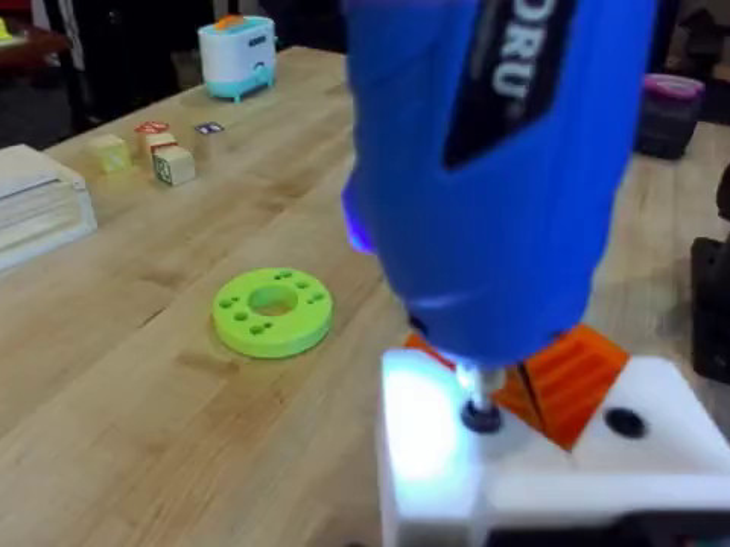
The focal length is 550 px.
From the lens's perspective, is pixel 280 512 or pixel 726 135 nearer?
pixel 280 512

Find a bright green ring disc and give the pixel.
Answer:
(272, 310)

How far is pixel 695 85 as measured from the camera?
2.368ft

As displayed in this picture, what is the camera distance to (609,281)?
491 millimetres

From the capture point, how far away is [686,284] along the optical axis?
49.3 cm

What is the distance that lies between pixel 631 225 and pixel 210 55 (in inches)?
22.74

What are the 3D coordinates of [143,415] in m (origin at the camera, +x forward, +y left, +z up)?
(0.347, 0.139, -0.090)

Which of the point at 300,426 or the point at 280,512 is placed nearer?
the point at 280,512

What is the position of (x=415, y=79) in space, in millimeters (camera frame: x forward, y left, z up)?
(95, -9, 33)

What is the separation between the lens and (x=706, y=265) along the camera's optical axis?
0.497 meters

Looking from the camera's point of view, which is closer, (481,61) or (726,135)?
(481,61)

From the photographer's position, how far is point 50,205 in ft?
1.615

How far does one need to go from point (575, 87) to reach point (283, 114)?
28.36 inches

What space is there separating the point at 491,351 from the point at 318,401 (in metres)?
0.253

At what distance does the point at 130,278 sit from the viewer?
1.505 feet

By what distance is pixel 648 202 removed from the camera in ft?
2.019

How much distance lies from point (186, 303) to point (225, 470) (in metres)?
0.161

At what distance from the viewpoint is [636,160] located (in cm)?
70.5

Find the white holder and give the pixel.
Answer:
(546, 471)
